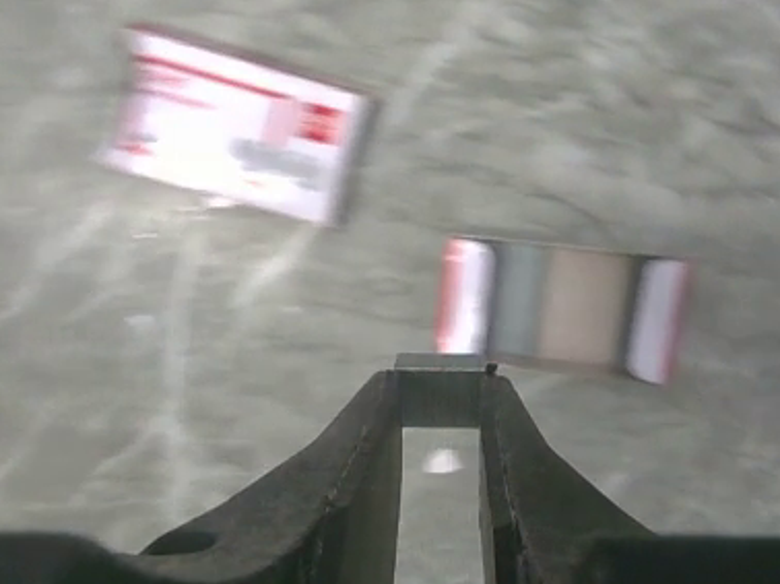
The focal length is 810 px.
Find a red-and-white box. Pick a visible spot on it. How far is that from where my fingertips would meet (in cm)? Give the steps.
Where the fingertips would meet: at (440, 389), depth ~ 14.9 cm
Red-and-white box: at (232, 126), depth ~ 22.4 cm
Ahead = object depth - fingertip depth = 22.4 - 14.9 = 7.5 cm
Right of the fingertips ~ -6.0 cm
Down from the fingertips ~ -6.3 cm
Total distance = sqrt(ahead**2 + right**2 + down**2) = sqrt(7.5**2 + (-6.0)**2 + (-6.3)**2) = 11.5 cm
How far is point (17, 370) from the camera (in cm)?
25.3
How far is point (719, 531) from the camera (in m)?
0.266
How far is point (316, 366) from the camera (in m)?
0.252
